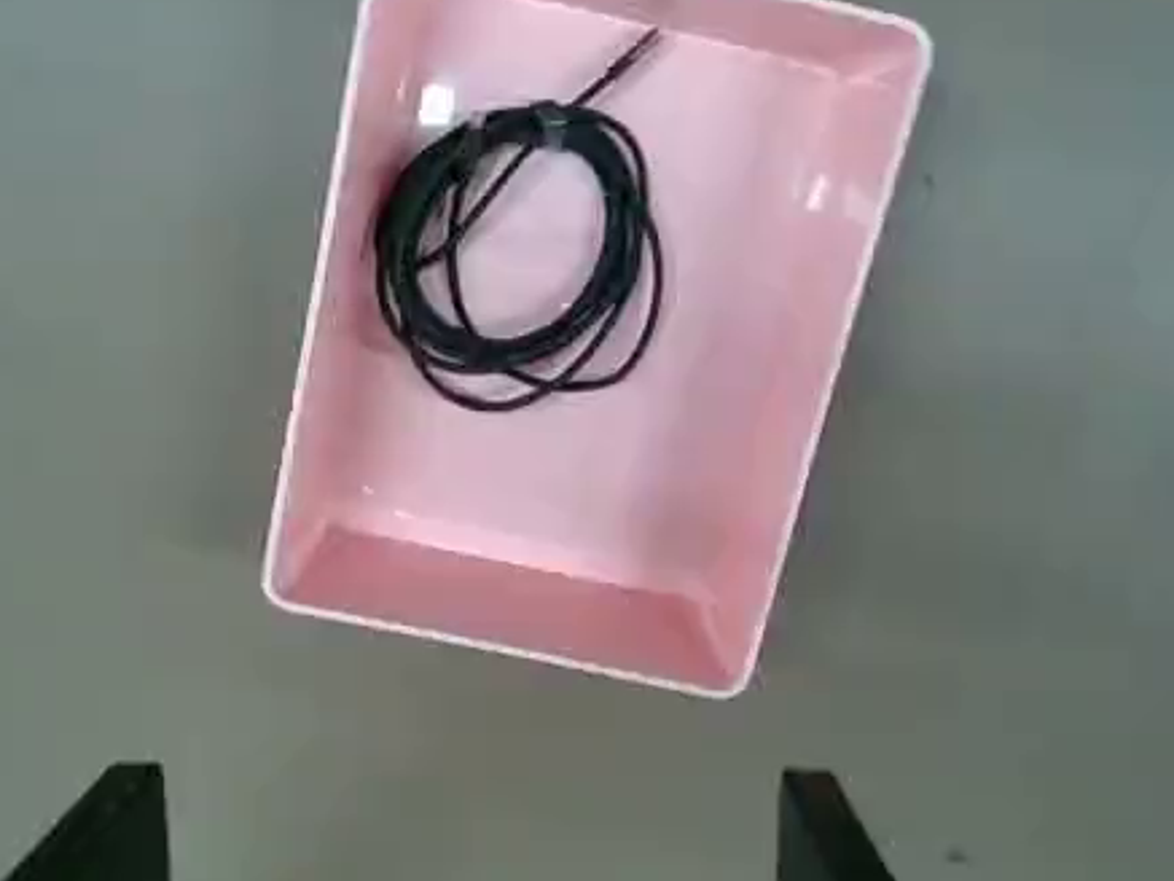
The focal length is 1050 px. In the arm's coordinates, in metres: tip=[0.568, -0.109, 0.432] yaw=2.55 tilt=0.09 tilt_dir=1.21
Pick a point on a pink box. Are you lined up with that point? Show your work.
Pink box: at (603, 533)
Going straight down, the gripper lands at: (515, 374)
Offset right in the image ~ 0.049 m
Offset up in the image ~ -0.094 m
Image right, in the arm's axes = (cos(yaw), sin(yaw)) = (cos(2.55), sin(2.55)) = (-0.830, 0.558)
Image up, in the arm's axes = (-sin(yaw), cos(yaw)) = (-0.558, -0.830)
Move = offset right * image right + offset up * image up = 0.049 * (-0.830, 0.558) + (-0.094) * (-0.558, -0.830) = (0.012, 0.105) m
Target = tip + move = (0.568, -0.109) + (0.012, 0.105) = (0.580, -0.004) m
Distance to move = sqrt(0.012**2 + 0.105**2) = 0.106 m
Lined up (within 0.02 m)? 0.106 >= 0.02, so no
